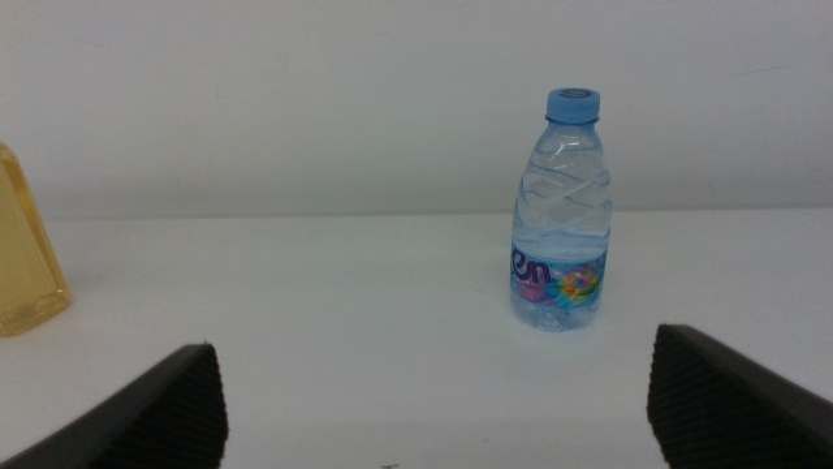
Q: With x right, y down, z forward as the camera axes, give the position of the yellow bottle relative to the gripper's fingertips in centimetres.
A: [-29.4, 0.5, 33.4]
